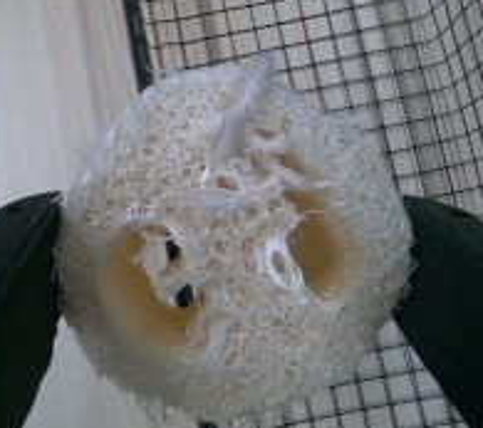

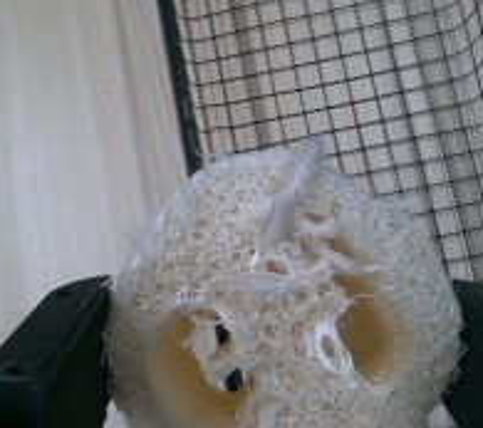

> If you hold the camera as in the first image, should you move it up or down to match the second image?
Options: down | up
up
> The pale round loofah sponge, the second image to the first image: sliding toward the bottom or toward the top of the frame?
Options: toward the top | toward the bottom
toward the top
